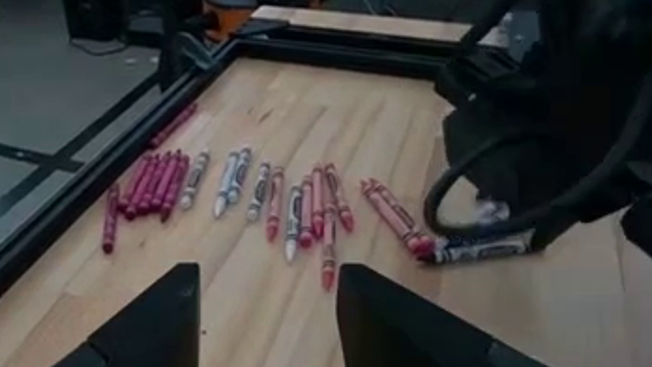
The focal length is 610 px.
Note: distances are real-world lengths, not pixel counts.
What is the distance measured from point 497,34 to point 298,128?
0.303 metres

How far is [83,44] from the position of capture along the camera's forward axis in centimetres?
288.0

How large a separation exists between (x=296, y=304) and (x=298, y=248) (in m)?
0.055

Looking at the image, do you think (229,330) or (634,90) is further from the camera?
(229,330)

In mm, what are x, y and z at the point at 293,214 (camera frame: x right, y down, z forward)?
(-27, 24, 471)

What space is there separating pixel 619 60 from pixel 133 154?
1.306ft

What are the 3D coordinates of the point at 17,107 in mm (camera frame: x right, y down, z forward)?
(-1264, -314, 2327)

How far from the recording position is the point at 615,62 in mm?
242

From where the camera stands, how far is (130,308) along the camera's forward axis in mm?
82

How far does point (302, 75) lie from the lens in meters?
0.692

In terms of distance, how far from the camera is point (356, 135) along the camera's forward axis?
58.3cm

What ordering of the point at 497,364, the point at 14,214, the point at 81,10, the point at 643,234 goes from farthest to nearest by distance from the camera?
the point at 81,10 → the point at 14,214 → the point at 643,234 → the point at 497,364

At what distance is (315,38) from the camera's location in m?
0.748

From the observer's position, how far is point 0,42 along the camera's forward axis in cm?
288.7

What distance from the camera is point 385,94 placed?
656 mm

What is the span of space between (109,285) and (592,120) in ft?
1.000

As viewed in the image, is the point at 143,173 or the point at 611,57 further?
the point at 143,173

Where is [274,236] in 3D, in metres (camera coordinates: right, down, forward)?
(-0.040, 0.040, 0.454)

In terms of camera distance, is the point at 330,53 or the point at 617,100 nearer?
the point at 617,100

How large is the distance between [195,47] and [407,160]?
27.9 centimetres

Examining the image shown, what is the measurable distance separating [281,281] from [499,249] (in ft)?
0.505

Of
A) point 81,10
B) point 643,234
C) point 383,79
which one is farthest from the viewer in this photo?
point 81,10

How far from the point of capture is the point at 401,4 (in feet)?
10.386
